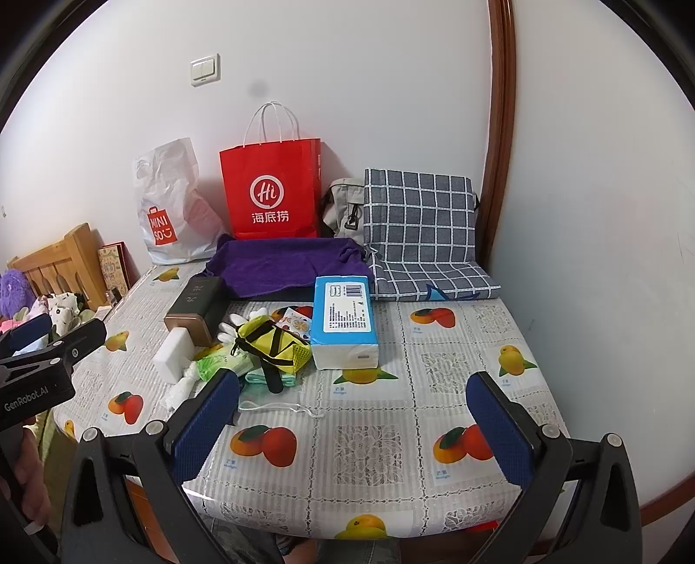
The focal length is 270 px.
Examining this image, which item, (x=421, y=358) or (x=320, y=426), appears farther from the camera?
(x=421, y=358)

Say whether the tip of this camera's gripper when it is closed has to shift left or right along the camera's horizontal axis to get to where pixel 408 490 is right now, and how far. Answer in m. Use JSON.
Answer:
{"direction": "right", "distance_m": 0.059}

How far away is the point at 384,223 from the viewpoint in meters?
0.563

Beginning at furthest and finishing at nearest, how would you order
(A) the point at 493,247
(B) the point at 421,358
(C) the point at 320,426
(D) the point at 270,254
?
1. (A) the point at 493,247
2. (D) the point at 270,254
3. (B) the point at 421,358
4. (C) the point at 320,426

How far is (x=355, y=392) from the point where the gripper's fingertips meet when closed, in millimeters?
232

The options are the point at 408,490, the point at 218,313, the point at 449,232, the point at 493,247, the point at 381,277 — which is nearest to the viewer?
the point at 408,490

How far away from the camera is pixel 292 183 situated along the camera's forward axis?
57.3cm

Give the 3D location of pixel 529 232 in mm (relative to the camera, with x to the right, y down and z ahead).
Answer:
(442, -157, 553)

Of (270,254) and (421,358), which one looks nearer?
(421,358)

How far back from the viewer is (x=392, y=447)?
0.277 m

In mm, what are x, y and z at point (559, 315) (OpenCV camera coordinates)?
(446, 44, 453)

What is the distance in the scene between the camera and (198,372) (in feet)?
1.045

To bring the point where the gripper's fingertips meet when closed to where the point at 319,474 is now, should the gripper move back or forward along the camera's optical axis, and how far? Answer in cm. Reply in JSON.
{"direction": "forward", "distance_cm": 12.0}

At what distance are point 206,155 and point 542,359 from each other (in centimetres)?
103.0

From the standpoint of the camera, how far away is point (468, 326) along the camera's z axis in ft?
1.459

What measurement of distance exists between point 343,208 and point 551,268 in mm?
513

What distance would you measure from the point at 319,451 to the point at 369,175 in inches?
20.66

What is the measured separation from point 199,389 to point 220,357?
6.3cm

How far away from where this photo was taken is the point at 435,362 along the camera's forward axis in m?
0.382

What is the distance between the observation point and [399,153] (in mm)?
644

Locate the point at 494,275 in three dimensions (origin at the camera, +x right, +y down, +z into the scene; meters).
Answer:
(0.434, -0.061, 0.742)

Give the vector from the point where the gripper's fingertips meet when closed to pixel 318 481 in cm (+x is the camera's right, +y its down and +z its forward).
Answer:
(-3.9, 17.0, 11.3)

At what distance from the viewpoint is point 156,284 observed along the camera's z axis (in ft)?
1.772

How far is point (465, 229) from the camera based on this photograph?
0.584 m

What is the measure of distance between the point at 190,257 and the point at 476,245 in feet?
2.732

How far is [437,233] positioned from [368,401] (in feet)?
1.373
